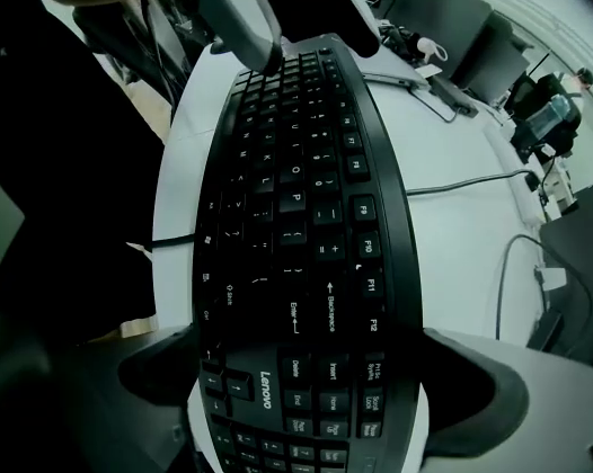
Which is closer to where the photo was taken from, the point at (255, 353) or the point at (433, 199)? Answer in JSON.
=> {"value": "point at (255, 353)"}
distance from camera to the point at (326, 177)? (in cm) No need to be exact. Answer in JSON.
=> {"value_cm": 11}
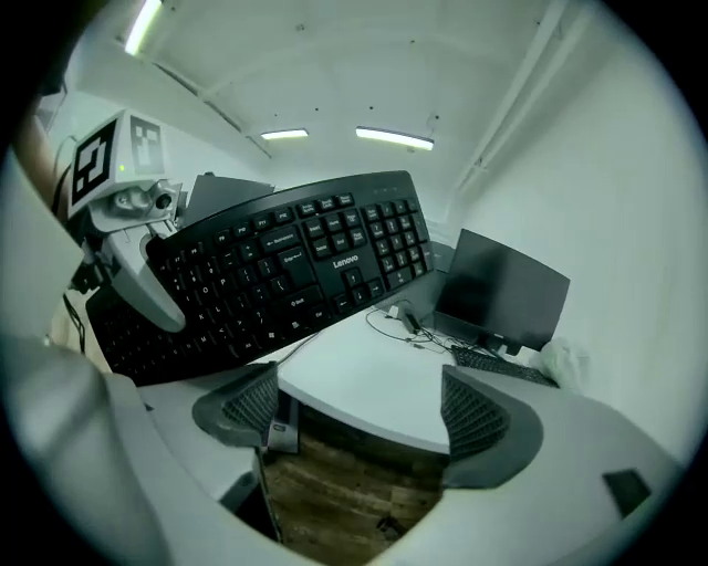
Which is closer to where the photo was taken from, the point at (214, 190) or the point at (347, 376)? Answer in JSON.
=> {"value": "point at (347, 376)"}
distance from camera to the point at (291, 176)? (in cm) No need to be exact. Answer in JSON.
=> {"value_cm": 352}
